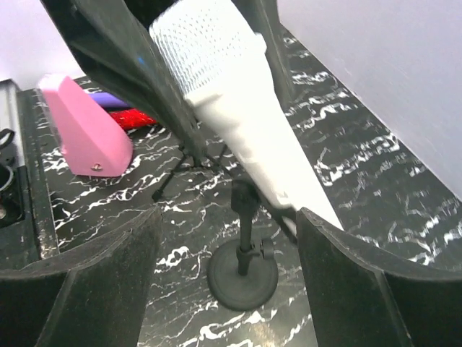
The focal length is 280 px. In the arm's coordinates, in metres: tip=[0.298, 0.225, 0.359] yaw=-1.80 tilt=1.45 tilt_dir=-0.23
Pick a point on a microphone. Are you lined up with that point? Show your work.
Microphone: pixel (212, 52)
Going straight down, the gripper lands at: (228, 312)
Error right in the picture ≈ -0.007 m
Error up in the picture ≈ 0.038 m
Picture right, in the arm's axes = (cos(yaw), sin(yaw)) = (cos(-1.80), sin(-1.80)) = (-0.227, -0.974)
Picture up, in the arm's axes = (-sin(yaw), cos(yaw)) = (0.974, -0.227)
Move = error right × picture right + error up × picture up = -0.007 × (-0.227, -0.974) + 0.038 × (0.974, -0.227) = (0.039, -0.002) m
Goal = tip + move = (0.298, 0.225) + (0.039, -0.002) = (0.337, 0.223) m
Length of the move = √(0.039² + (-0.002)²) = 0.039 m
Lined up (within 0.02 m)? 0.039 ≥ 0.02, so no
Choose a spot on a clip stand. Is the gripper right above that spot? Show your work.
Clip stand: pixel (242, 274)
Going straight down, the gripper lands at: (228, 312)
Error right in the picture ≈ 0.022 m
Error up in the picture ≈ 0.053 m
Picture right, in the arm's axes = (cos(yaw), sin(yaw)) = (cos(-1.80), sin(-1.80)) = (-0.227, -0.974)
Picture up, in the arm's axes = (-sin(yaw), cos(yaw)) = (0.974, -0.227)
Move = error right × picture right + error up × picture up = 0.022 × (-0.227, -0.974) + 0.053 × (0.974, -0.227) = (0.047, -0.033) m
Goal = tip + move = (0.298, 0.225) + (0.047, -0.033) = (0.345, 0.192) m
Length of the move = √(0.047² + (-0.033)²) = 0.057 m
Lined up (within 0.02 m)? 0.057 ≥ 0.02, so no
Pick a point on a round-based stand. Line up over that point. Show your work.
Round-based stand: pixel (240, 293)
Going straight down, the gripper lands at: (228, 312)
Error right in the picture ≈ 0.017 m
Error up in the picture ≈ 0.028 m
Picture right, in the arm's axes = (cos(yaw), sin(yaw)) = (cos(-1.80), sin(-1.80)) = (-0.227, -0.974)
Picture up, in the arm's axes = (-sin(yaw), cos(yaw)) = (0.974, -0.227)
Move = error right × picture right + error up × picture up = 0.017 × (-0.227, -0.974) + 0.028 × (0.974, -0.227) = (0.023, -0.023) m
Goal = tip + move = (0.298, 0.225) + (0.023, -0.023) = (0.321, 0.202) m
Length of the move = √(0.023² + (-0.023)²) = 0.033 m
Lined up to begin with (within 0.02 m)? 0.033 ≥ 0.02, so no
